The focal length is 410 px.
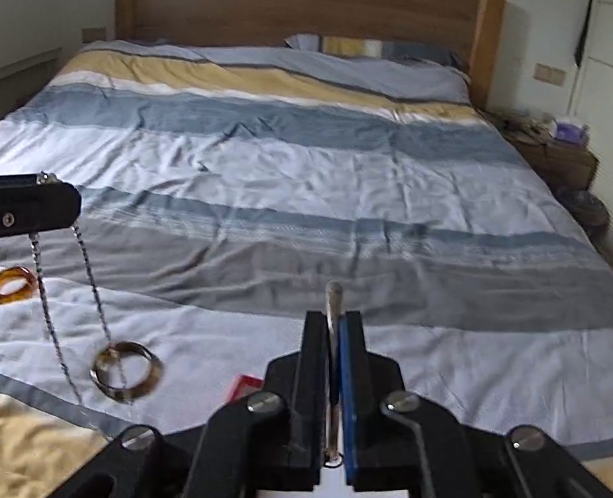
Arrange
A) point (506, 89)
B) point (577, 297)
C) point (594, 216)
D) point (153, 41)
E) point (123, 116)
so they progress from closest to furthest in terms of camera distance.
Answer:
point (577, 297) → point (123, 116) → point (594, 216) → point (153, 41) → point (506, 89)

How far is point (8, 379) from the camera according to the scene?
0.355m

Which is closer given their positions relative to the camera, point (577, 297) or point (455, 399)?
point (455, 399)

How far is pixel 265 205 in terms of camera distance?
0.714 metres

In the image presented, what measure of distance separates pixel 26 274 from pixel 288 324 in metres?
0.388

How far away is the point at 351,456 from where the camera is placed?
7.0 cm

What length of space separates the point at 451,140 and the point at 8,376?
1150mm

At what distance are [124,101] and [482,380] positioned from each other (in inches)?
49.90

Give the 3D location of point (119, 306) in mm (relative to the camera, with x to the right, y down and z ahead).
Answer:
(-239, 77, 479)

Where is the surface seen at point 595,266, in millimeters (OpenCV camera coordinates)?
(514, 43, 595)

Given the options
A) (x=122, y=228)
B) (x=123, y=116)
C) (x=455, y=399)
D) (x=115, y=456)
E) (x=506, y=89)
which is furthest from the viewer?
(x=506, y=89)

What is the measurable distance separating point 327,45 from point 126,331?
1.503 metres

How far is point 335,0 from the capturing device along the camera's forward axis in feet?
5.002

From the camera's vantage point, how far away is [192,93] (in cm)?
125.3

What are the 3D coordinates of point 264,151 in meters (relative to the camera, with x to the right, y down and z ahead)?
(-0.098, -0.222, 0.915)

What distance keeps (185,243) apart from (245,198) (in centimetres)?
17.0

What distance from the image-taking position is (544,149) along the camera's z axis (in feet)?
4.774

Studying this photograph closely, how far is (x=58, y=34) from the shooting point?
175.5 cm

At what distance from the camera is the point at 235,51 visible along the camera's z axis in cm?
145.2

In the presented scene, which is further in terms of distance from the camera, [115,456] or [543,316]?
[543,316]

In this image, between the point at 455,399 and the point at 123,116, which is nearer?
the point at 455,399

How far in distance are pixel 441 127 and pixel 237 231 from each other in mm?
840

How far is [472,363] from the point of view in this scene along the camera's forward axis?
434 mm
